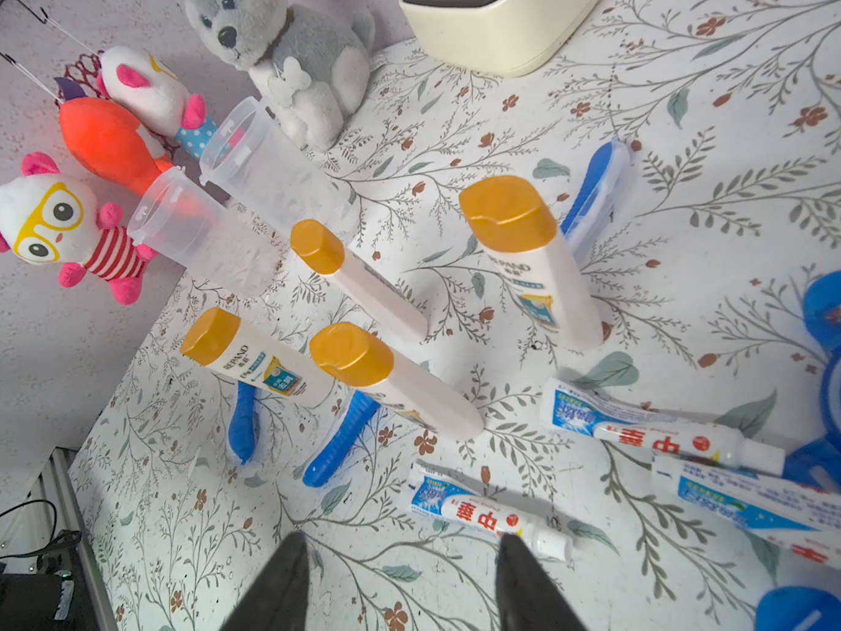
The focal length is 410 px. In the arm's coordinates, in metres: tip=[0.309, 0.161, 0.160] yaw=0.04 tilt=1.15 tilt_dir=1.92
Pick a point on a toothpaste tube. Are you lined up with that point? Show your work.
Toothpaste tube: pixel (480, 513)
Going straight down, the gripper lands at: (579, 593)
Gap right in the image ≈ -0.039 m
Gap up in the image ≈ 0.035 m
Image right, in the arm's axes = (cos(yaw), sin(yaw)) = (cos(0.04), sin(0.04)) = (0.999, 0.040)
Image up, in the arm's axes = (-sin(yaw), cos(yaw)) = (-0.040, 0.999)
Move = gap right * image right + gap up * image up = -0.039 * (0.999, 0.040) + 0.035 * (-0.040, 0.999) = (-0.040, 0.033) m
Target = tip + move = (0.309, 0.161) + (-0.040, 0.033) = (0.269, 0.194) m
Distance to move = sqrt((-0.040)^2 + 0.033^2) = 0.052 m
Lined up (within 0.02 m)? 0.052 >= 0.02, so no
